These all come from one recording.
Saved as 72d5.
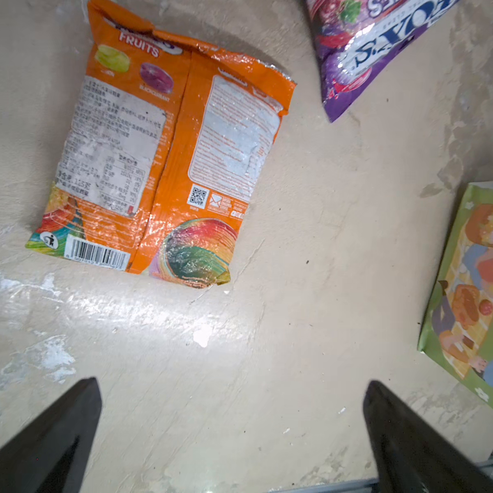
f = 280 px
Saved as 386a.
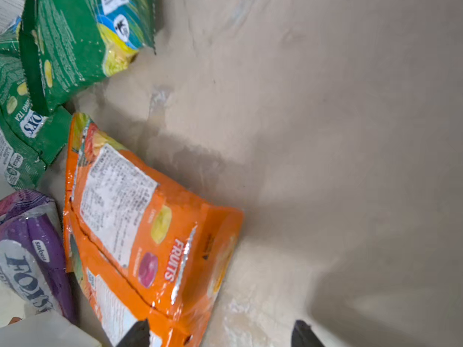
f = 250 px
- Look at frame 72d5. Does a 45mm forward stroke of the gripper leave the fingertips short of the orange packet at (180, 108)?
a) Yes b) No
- a
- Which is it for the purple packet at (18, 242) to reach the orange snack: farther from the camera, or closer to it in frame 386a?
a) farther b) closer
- b
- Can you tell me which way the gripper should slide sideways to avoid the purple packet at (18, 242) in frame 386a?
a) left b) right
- b
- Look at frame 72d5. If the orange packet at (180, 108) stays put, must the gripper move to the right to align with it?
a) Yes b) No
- b
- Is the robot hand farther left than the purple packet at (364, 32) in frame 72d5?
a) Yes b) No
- a
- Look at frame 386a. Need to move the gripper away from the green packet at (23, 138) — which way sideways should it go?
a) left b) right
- b
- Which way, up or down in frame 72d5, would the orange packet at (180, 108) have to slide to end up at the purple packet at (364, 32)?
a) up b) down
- a
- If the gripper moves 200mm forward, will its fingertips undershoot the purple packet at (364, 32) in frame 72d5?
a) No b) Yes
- a
